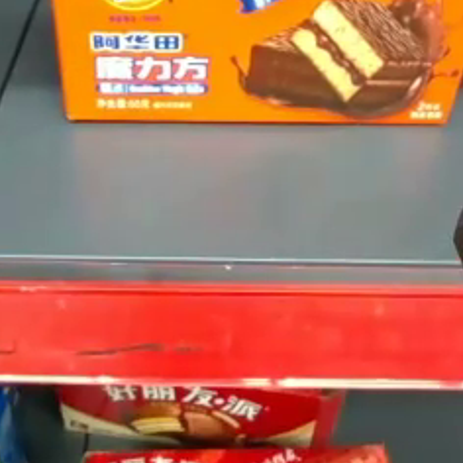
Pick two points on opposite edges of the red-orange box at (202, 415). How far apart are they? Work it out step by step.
Physical size: about 25.2 cm
Edge pixels: (63, 413), (336, 417)
Size in pixels = sqrt((336 - 63)^2 + (417 - 413)^2) = 273 px
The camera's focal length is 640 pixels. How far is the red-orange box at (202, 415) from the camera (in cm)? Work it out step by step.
Depth = focal length * physical size / size in pixels = 640 * 25.2 / 273 = 59.1 cm
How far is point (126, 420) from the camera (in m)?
0.598
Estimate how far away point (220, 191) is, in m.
0.262
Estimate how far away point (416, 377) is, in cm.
24.2
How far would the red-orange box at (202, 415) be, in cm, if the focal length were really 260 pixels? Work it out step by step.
Depth = focal length * physical size / size in pixels = 260 * 25.2 / 273 = 24.0 cm
